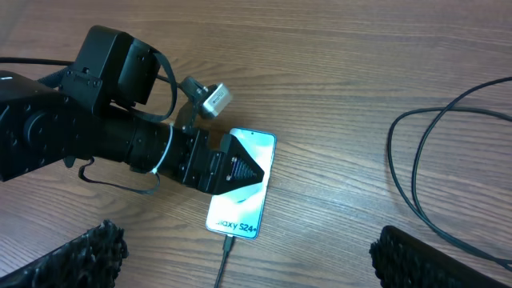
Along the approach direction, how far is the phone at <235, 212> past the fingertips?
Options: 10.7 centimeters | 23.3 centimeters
23.3 centimeters

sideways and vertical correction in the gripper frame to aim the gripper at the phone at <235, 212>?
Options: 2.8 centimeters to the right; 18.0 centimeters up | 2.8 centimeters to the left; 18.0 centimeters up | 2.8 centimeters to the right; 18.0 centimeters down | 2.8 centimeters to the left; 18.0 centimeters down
2.8 centimeters to the left; 18.0 centimeters down

